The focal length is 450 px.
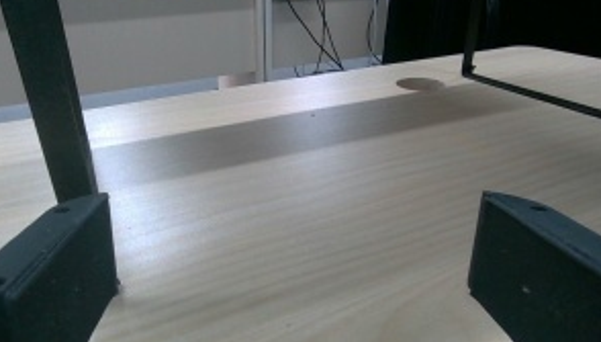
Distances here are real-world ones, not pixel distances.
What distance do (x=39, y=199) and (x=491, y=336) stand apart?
0.287 meters

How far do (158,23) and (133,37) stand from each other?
0.273 feet

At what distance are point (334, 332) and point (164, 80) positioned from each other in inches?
50.86

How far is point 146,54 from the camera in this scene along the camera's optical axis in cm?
129.5

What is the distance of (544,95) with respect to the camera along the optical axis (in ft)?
1.694

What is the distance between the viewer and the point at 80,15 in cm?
116.7

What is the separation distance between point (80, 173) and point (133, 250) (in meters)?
0.072

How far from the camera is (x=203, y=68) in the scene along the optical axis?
140.3 centimetres

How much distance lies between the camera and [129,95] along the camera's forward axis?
4.350 ft

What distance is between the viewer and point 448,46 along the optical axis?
1.272 meters

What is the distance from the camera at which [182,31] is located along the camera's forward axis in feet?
4.334

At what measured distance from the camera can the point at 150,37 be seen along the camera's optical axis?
4.208 ft

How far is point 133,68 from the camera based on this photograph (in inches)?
51.05

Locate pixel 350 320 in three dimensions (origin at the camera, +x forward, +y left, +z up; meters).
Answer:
(0.203, -0.022, -0.068)

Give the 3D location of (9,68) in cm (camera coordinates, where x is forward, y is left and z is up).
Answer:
(112.9, 78.6, 27.7)

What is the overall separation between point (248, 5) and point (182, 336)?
52.56 inches

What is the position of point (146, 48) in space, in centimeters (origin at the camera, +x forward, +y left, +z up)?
(128.7, 45.9, 36.4)
